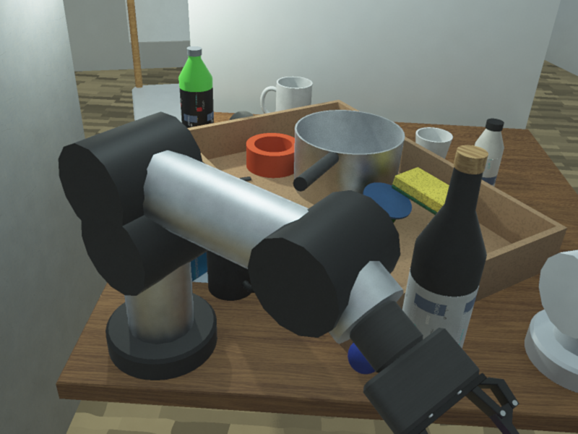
* **camera depth of the coaster at pixel x=389, y=200 (m):** 0.968
* **measured depth of the sponge at pixel x=422, y=189 (m):** 0.958
* **the bottle at pixel x=449, y=254 distance from viewpoint (m):** 0.592
